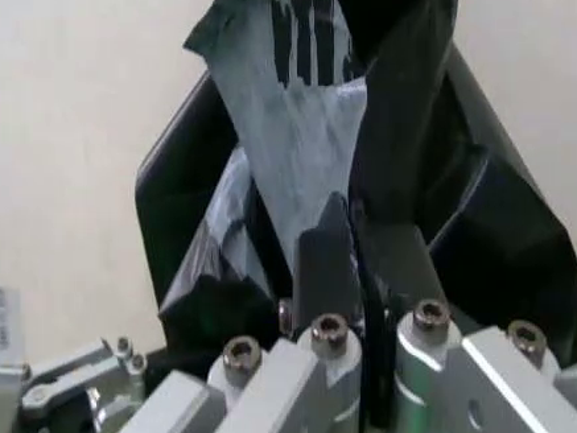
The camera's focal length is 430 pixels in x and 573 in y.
Prompt: If I drew a straight line from the bag at x=334, y=141 to the surface at x=552, y=152, how long would it be? Roughly is fine.
Response: 23 centimeters.

Prompt: Need depth of the bag at x=334, y=141 from the camera. Roughly is fine.
Response: 13 centimeters.

Prompt: Tell me how far into the scene the surface at x=289, y=21 sits, measured from the camera. Roughly is fine.
Response: 13 centimeters.

Prompt: farther from camera: the surface at x=136, y=259 than the surface at x=413, y=379?
Response: Yes.

Prompt: How far is the surface at x=514, y=89 from where the picture was taken? Roughly is fine.
Response: 28 centimeters.

Prompt: For my depth test, please say which of the surface at x=552, y=152 and the surface at x=115, y=133 is the farther object.
Response: The surface at x=115, y=133.

Prompt: How distant is the surface at x=65, y=83 from the surface at x=413, y=379? Roughly is fine.
Response: 43 centimeters.

